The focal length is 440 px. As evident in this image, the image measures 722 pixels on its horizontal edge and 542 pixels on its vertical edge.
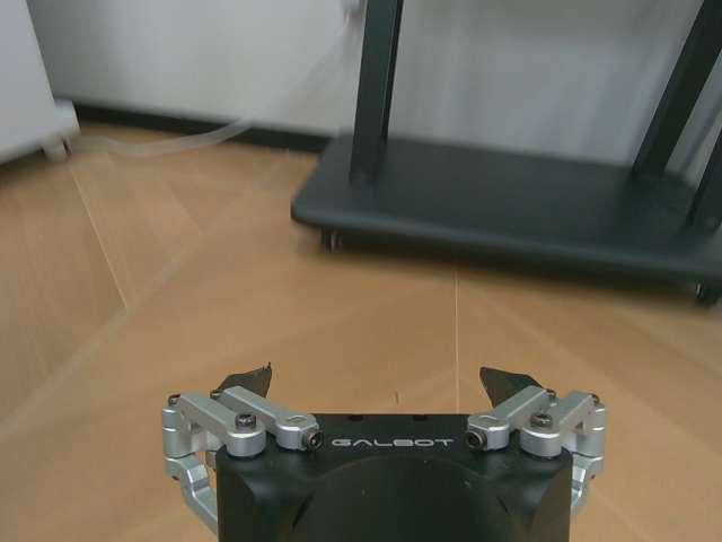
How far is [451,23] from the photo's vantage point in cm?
86.2

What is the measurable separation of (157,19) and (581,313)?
1.03m

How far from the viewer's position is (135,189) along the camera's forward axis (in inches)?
32.58

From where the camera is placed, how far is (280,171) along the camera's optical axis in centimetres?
95.5

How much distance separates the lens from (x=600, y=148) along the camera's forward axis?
929 millimetres

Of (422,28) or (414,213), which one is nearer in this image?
(414,213)

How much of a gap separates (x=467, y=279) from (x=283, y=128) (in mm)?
618

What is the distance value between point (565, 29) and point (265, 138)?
667mm

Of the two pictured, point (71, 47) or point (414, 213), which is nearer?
point (414, 213)

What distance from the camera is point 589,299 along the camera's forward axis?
634mm

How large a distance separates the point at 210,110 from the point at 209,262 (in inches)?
22.51

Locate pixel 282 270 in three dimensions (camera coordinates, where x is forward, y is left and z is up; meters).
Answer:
(0.636, 0.103, 0.005)

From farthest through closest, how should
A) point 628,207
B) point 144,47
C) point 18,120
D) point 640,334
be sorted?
point 144,47
point 18,120
point 628,207
point 640,334

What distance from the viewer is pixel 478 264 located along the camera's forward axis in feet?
2.25

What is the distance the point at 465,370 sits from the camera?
1.629 ft

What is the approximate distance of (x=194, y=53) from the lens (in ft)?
3.24

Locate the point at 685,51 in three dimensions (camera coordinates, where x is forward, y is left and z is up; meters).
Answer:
(0.739, -0.560, 0.376)

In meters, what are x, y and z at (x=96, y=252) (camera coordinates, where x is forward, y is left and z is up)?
(0.639, 0.375, 0.031)

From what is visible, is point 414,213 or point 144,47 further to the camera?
point 144,47

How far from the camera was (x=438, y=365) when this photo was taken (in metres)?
0.50

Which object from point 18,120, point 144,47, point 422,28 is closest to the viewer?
point 18,120

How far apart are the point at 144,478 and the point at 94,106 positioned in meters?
1.05

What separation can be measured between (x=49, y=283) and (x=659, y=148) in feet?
3.35
